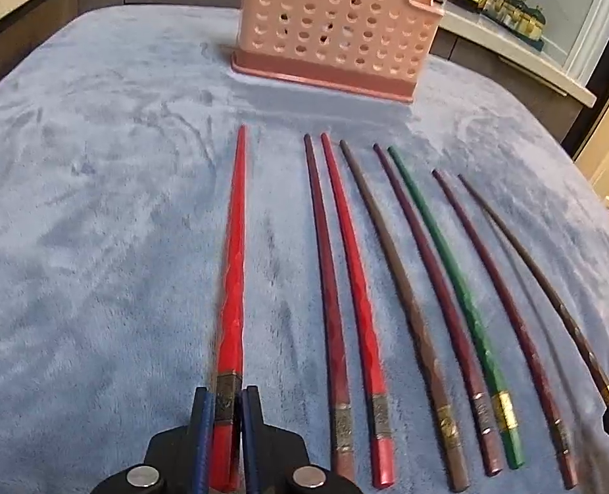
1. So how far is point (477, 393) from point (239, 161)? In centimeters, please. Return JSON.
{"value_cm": 19.1}
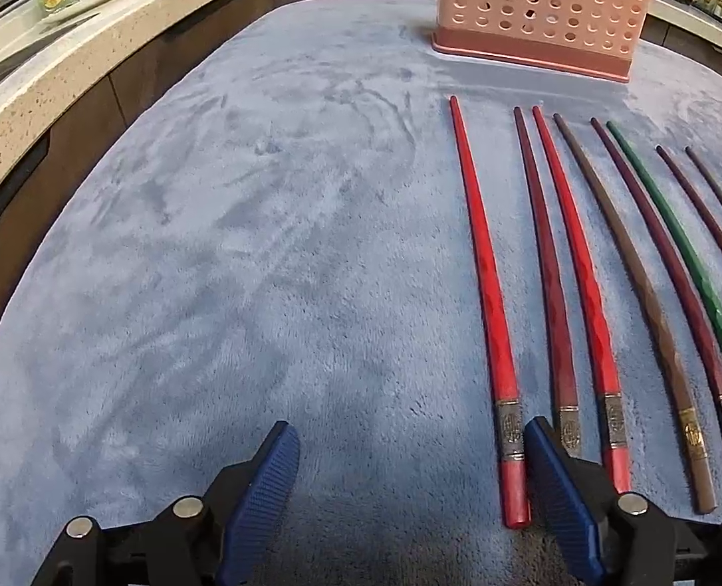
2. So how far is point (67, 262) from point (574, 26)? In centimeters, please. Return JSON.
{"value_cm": 39.1}
